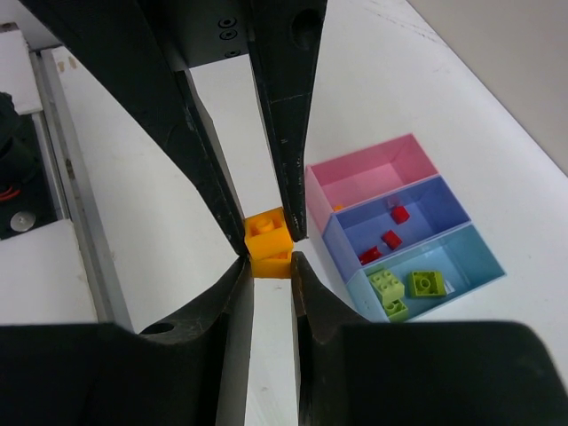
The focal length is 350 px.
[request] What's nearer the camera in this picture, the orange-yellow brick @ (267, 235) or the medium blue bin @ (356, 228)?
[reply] The orange-yellow brick
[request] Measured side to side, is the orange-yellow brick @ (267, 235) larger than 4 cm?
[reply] No
